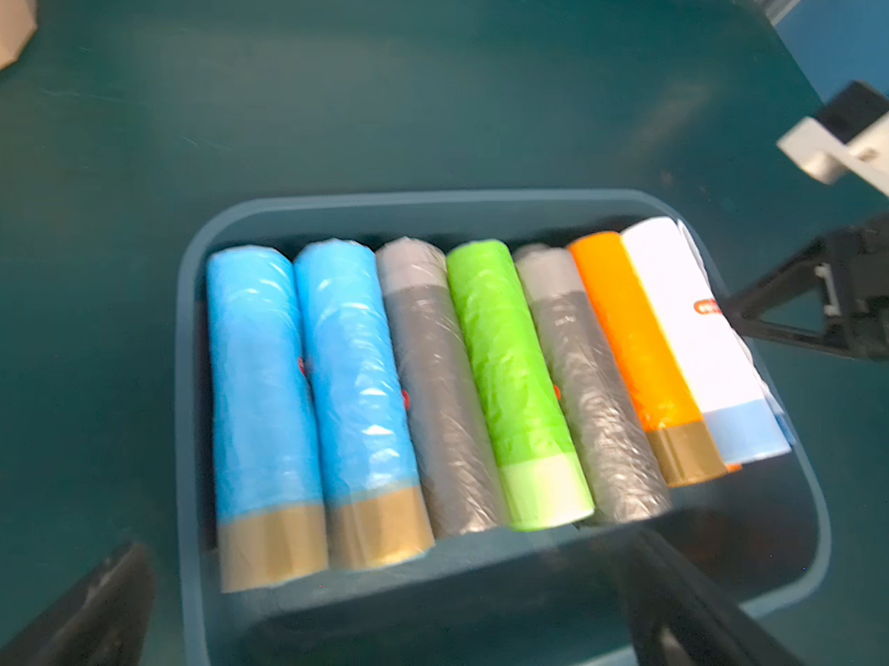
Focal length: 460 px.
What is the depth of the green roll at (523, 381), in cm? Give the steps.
Real span ≈ 3.8 cm
Edge pixels: (479, 393), (549, 375)
Span in pixels = √((549 - 479)² + (393 - 375)²) = 72 px
Depth = focal length × real span / span in pixels = 460 × 3.8 / 72 = 24.3 cm
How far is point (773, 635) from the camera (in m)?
0.305
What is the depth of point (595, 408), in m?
0.247
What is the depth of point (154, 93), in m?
0.365
